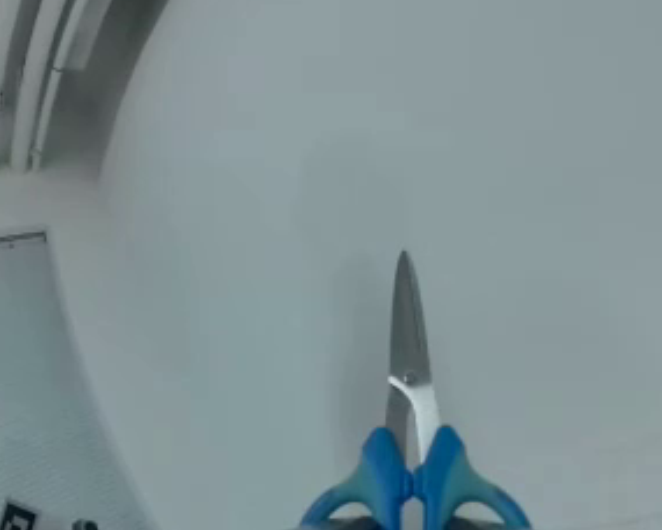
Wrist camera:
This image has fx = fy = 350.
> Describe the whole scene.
A pair of blue-handled scissors is seen with its closed blades pointing up, against a large, plain pale wall or surface. Pale pipe-like shapes run through the top left corner. On the lower left there is a lighter panel, with part of a black-and-white square marker at the bottom corner.
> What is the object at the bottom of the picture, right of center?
It is a pair of scissors with blue handles and metal blades.
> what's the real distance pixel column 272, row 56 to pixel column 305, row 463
93.3 centimeters
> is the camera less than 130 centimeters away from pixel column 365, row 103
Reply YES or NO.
YES
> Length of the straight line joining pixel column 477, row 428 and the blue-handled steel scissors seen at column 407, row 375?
48.5 centimeters
